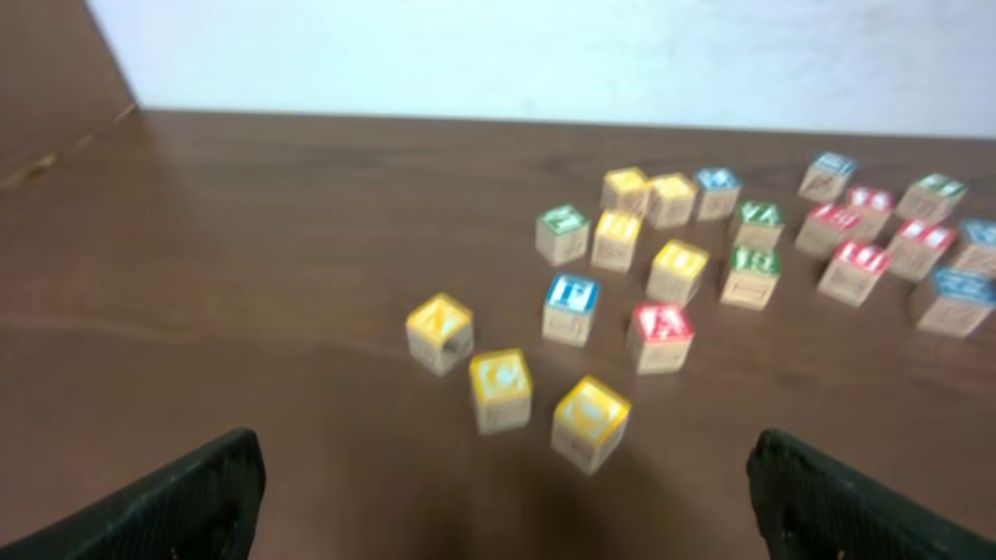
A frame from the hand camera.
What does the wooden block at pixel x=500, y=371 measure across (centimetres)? 3.1 centimetres or so.
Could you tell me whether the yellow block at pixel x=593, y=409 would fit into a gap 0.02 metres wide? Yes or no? No
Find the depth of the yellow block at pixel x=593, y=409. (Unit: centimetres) Roughly 26.4 centimetres.
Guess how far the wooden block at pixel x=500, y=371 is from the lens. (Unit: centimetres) Around 28.2 centimetres.
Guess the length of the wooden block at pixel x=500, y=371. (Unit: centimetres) Roughly 4.4 centimetres.
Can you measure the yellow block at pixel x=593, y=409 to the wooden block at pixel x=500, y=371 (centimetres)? Just about 5.5 centimetres.
